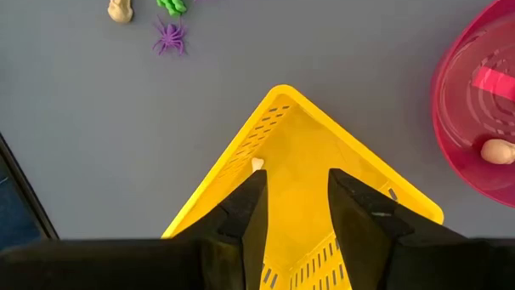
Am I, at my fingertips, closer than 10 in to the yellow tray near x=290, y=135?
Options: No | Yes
Yes

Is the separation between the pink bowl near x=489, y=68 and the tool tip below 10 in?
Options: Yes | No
Yes

